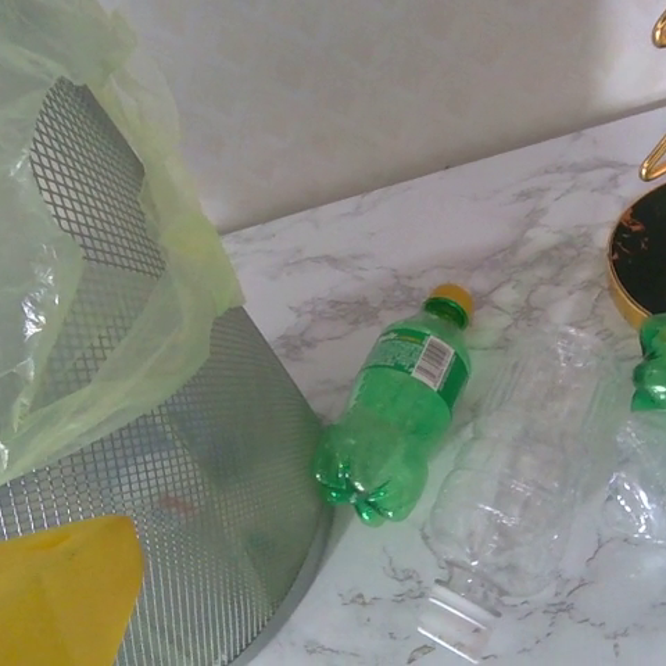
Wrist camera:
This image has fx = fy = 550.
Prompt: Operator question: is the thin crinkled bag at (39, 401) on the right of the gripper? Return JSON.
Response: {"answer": false}

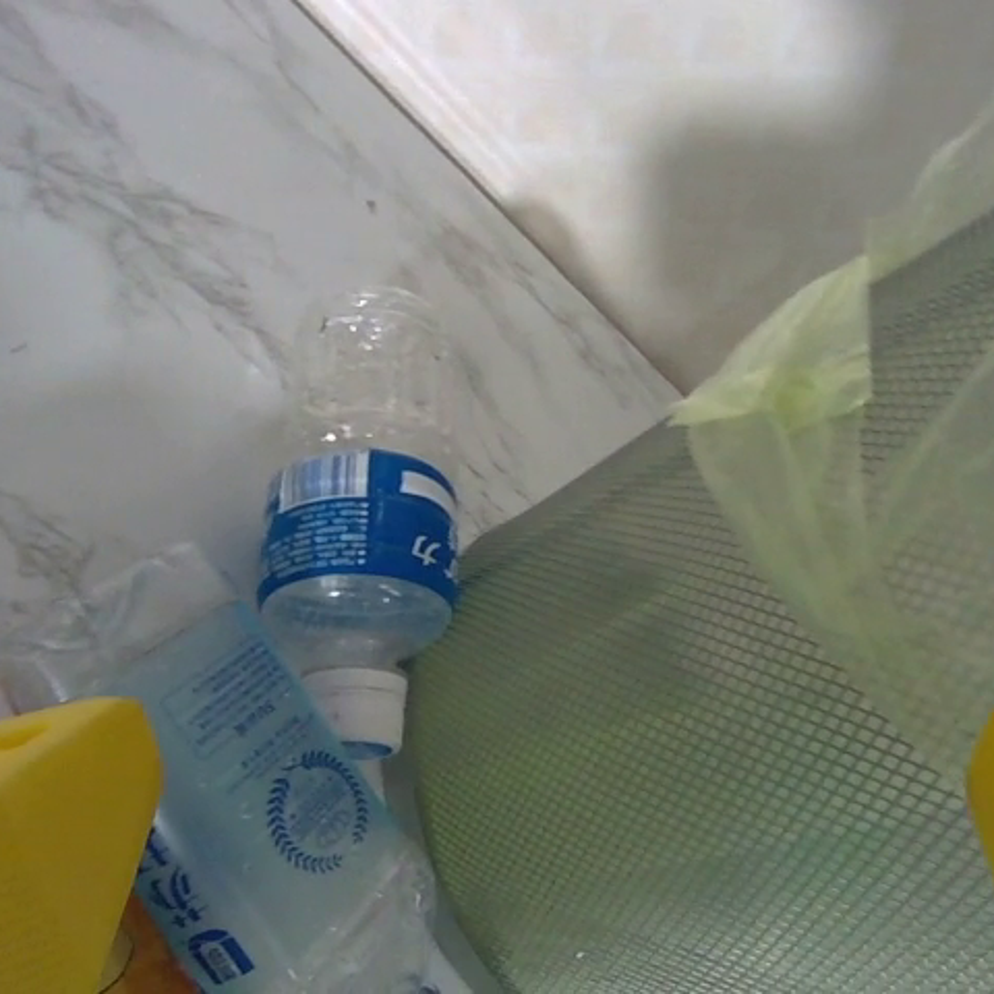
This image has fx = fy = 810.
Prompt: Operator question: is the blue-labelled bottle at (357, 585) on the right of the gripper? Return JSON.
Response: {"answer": false}

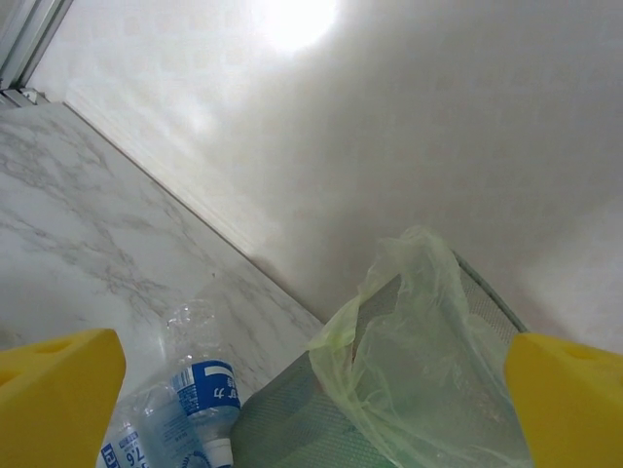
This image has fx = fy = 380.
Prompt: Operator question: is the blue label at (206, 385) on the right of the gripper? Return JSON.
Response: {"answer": false}

